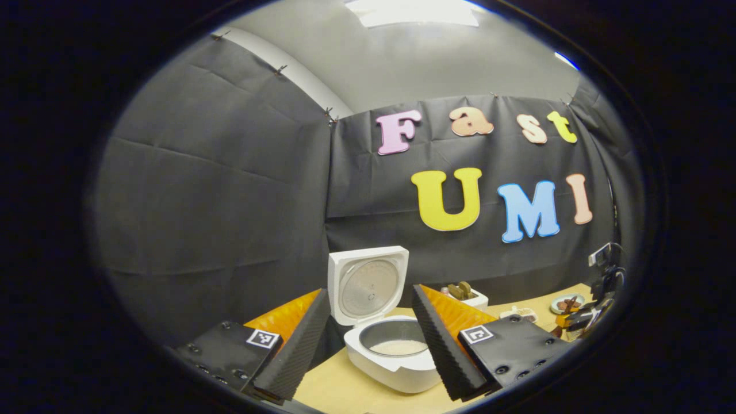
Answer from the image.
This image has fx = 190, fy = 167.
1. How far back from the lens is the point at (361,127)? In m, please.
about 1.118m
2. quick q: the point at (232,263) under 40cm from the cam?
no
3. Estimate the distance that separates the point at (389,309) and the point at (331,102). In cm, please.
about 269.7cm
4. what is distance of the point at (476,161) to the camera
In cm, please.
about 80.2cm
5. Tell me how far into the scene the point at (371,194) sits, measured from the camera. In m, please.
about 0.976m
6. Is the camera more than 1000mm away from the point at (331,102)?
yes
